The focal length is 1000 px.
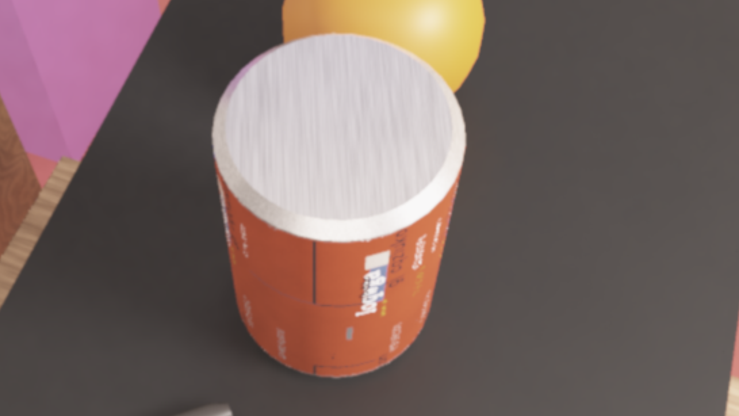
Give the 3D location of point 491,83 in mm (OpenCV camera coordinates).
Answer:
(53, -54, 439)

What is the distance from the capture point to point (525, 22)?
1.502 ft

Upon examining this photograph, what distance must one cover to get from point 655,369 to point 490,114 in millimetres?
126

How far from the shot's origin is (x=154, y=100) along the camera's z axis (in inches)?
16.80

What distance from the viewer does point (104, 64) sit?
2.049 m

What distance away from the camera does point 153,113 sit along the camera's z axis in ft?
1.389

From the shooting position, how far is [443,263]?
393 mm

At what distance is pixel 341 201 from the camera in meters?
0.276

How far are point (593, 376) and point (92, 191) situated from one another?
20.8 cm

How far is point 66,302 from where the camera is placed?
0.376m

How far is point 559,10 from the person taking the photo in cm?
46.3

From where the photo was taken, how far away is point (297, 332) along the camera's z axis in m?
0.333

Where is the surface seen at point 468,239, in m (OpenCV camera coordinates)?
(0.039, 0.012, 0.399)

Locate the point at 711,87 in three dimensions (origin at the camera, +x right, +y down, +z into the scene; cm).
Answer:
(14.7, -5.2, 44.3)
